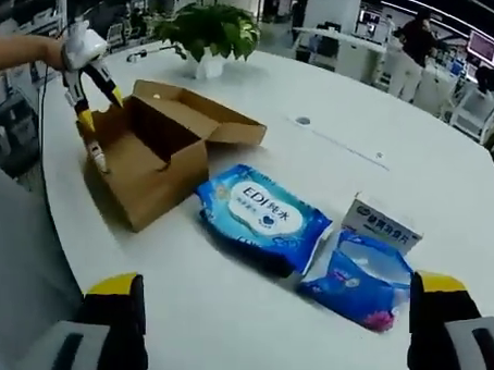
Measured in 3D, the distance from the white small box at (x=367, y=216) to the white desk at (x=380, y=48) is 3.297 m.
